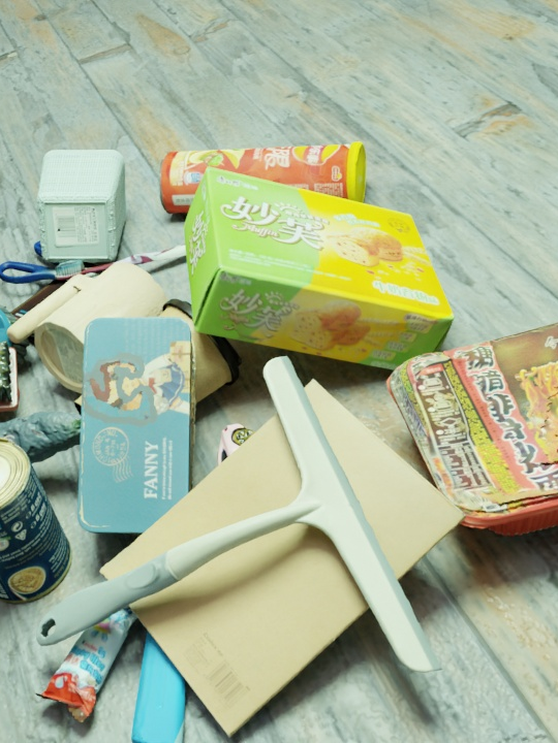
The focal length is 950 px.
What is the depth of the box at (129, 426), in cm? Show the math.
Edges: (139, 317), (133, 534)
Physical size ~ 16.9 cm
Size in the image = sqrt((139 - 133)**2 + (534 - 317)**2) = 217 px
Distance from the camera = focal length * physical size / size in the image = 950 * 16.9 / 217 = 74.0 cm
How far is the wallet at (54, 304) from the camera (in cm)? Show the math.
Edges: (10, 340), (85, 272)
Physical size ~ 10.4 cm
Size in the image = sqrt((85 - 10)**2 + (340 - 272)**2) = 101 px
Distance from the camera = focal length * physical size / size in the image = 950 * 10.4 / 101 = 97.8 cm
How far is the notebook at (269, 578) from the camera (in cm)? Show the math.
Edges: (165, 654), (387, 445)
Physical size ~ 21.0 cm
Size in the image = sqrt((387 - 165)**2 + (654 - 445)**2) = 305 px
Distance from the camera = focal length * physical size / size in the image = 950 * 21.0 / 305 = 65.4 cm
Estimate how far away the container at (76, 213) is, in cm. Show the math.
Edges: (81, 149), (81, 261)
Physical size ~ 11.9 cm
Size in the image = 261 - 149 = 112 px
Distance from the camera = focal length * physical size / size in the image = 950 * 11.9 / 112 = 100.9 cm
